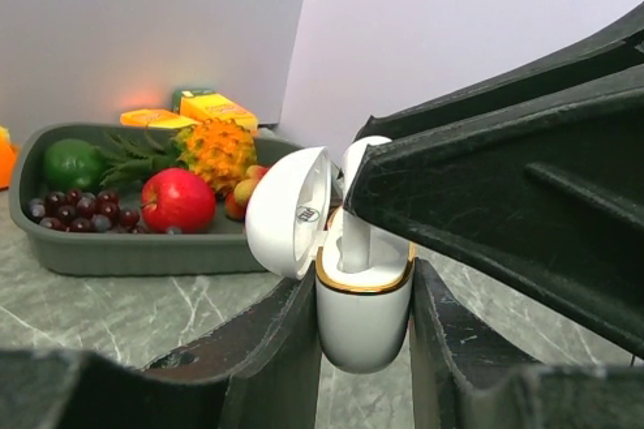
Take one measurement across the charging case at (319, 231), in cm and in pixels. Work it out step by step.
Real size ≈ 5.2 cm
Edge pixels: (273, 166), (400, 343)
Apparent size = √((400 − 273)² + (343 − 166)²) = 218 px
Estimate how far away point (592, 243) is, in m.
0.104
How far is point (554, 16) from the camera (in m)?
0.676
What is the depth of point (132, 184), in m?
0.606
